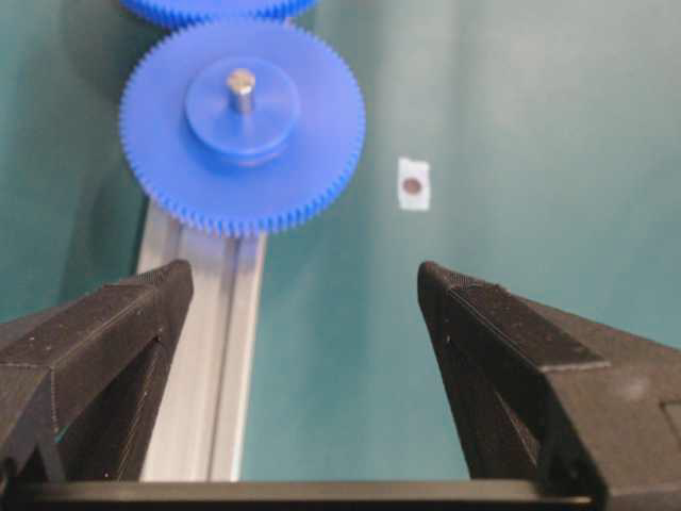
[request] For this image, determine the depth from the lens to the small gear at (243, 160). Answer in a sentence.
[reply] Measured from the camera, the small gear at (243, 160) is 326 millimetres away.
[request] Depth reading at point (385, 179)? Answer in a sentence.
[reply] Along the camera's viewing axis, point (385, 179) is 396 millimetres out.
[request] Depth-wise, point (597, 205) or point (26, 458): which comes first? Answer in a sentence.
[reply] Between point (597, 205) and point (26, 458), the one closer to the camera is point (26, 458).
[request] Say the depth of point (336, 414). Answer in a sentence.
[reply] The range from the camera to point (336, 414) is 341 millimetres.
